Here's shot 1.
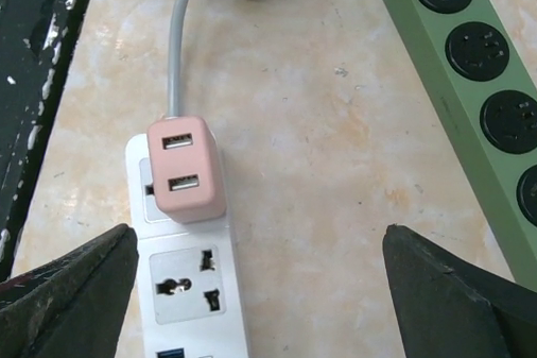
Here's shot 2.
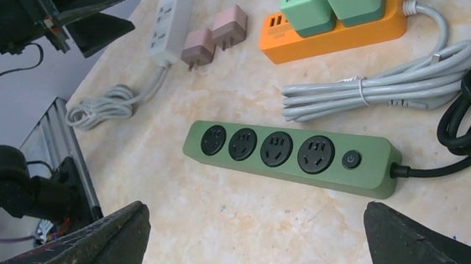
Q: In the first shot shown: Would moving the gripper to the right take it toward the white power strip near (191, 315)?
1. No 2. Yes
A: 1
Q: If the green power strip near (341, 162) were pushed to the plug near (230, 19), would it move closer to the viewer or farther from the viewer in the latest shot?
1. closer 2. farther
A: 2
